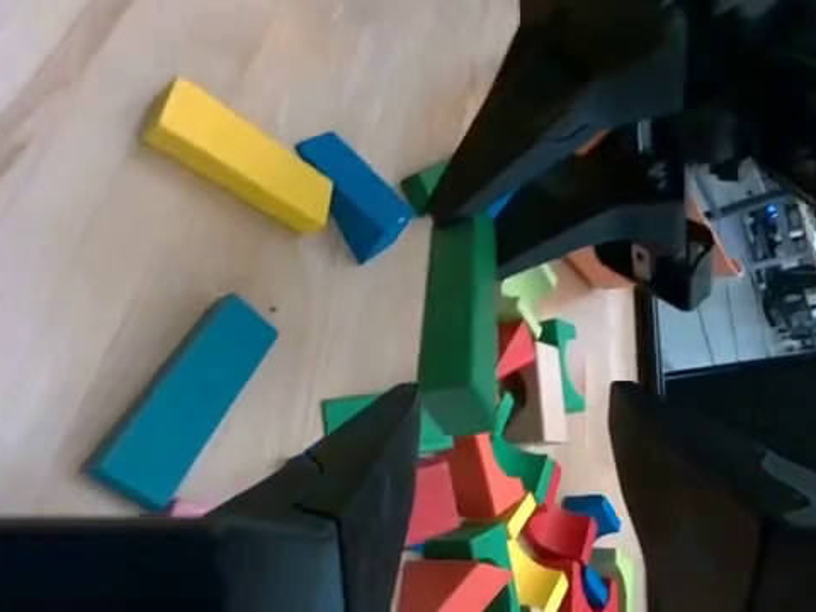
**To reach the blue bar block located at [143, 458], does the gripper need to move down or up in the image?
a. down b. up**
a

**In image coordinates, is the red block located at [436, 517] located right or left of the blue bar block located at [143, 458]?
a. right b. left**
a

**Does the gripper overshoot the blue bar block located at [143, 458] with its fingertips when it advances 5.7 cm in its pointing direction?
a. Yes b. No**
a

